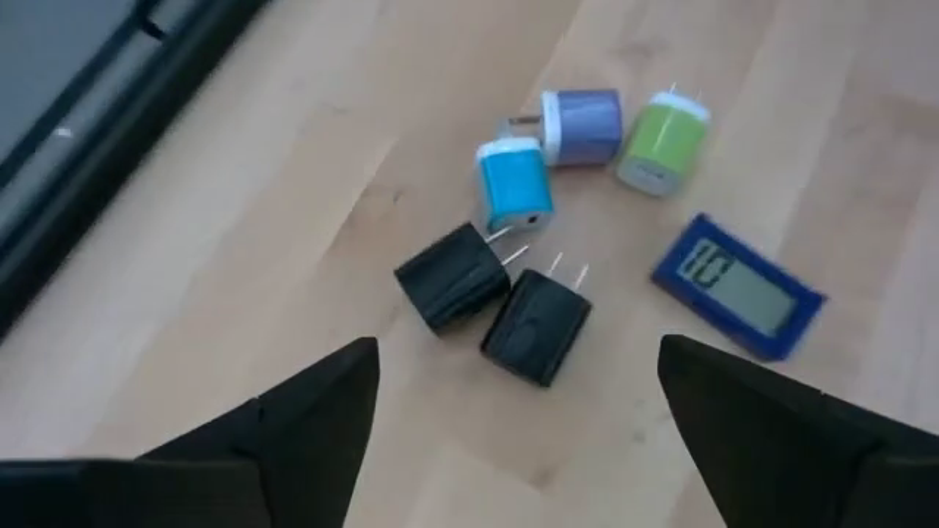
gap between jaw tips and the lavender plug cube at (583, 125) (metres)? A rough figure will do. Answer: ~0.13 metres
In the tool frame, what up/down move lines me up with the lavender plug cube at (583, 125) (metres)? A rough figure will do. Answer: 0.04 metres up
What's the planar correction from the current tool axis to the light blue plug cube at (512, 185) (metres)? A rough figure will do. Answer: 0.01 metres to the right and 0.02 metres up
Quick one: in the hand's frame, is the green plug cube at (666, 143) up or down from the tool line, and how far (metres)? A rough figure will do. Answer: 0.04 metres up
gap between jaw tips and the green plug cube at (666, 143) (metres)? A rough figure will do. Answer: ~0.14 metres
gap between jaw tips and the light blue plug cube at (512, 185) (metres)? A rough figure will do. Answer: ~0.11 metres
